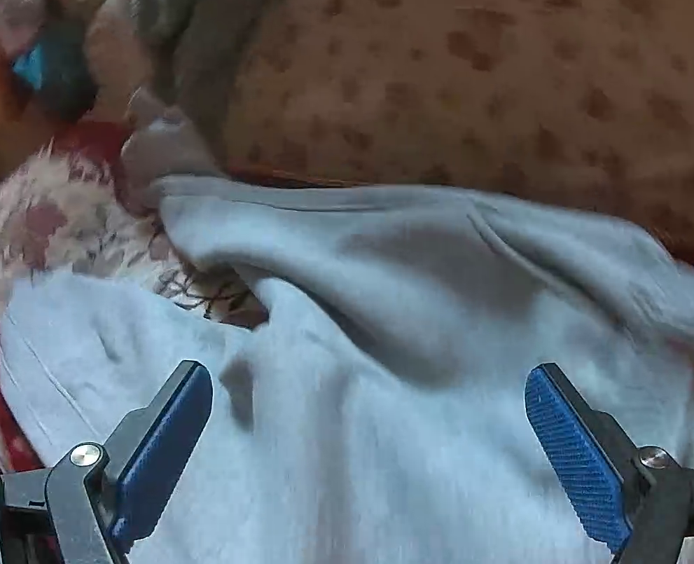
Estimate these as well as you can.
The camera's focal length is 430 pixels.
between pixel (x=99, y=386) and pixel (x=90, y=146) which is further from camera Probably pixel (x=90, y=146).
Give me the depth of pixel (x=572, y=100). Maybe 30.2 cm.
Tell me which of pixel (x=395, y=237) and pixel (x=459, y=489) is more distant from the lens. I'd go with pixel (x=395, y=237).
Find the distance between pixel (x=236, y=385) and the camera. Estimated at 27.6 cm.
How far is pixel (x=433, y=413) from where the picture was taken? It's roughly 24.1 cm from the lens.
